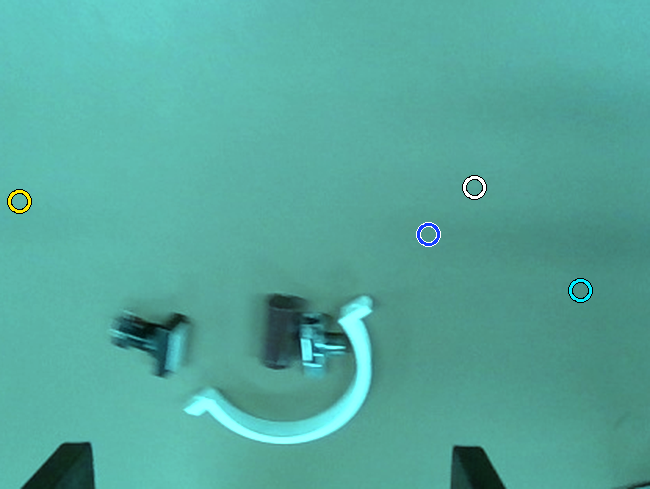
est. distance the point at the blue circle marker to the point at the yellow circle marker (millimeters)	354
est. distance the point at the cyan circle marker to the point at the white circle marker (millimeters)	134
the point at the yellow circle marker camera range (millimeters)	519
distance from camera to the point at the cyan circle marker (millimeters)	527
